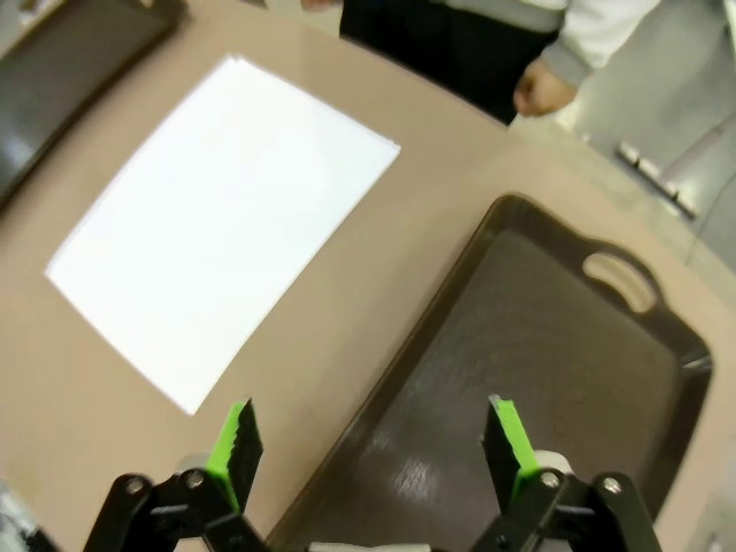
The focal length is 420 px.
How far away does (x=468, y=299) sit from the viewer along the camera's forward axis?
33.2cm

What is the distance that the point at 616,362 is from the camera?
326mm

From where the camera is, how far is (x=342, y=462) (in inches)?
11.09

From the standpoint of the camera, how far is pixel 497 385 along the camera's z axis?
1.029ft

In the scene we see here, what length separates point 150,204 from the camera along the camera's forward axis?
0.34 metres

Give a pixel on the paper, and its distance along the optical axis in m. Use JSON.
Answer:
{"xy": [220, 242], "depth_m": 0.334}

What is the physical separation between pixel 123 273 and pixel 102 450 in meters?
0.16

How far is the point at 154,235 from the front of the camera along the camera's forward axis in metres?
0.33

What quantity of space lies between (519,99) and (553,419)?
1.548 feet

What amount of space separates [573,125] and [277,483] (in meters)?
1.76

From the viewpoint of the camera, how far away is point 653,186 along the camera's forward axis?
149.2cm

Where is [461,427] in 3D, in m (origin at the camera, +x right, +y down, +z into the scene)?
(0.070, 0.107, 0.303)

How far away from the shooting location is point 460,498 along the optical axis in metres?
0.29

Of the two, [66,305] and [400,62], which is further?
[400,62]

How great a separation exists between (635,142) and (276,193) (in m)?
1.86

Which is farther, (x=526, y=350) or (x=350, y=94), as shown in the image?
(x=350, y=94)

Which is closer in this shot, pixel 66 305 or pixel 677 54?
pixel 66 305

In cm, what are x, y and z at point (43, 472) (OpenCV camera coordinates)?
(-29.9, 16.8, 26.4)
